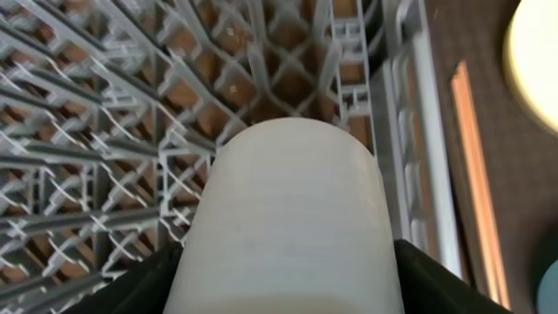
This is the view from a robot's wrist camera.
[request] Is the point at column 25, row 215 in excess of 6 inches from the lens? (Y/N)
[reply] Y.
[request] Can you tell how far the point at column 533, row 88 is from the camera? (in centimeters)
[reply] 26.7 centimeters, roughly.
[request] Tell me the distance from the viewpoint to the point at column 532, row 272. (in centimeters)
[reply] It's about 25.5 centimeters away.
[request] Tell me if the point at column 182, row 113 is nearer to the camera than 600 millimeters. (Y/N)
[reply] Y.
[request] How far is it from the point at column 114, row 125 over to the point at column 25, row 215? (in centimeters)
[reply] It comes to 11.4 centimeters.
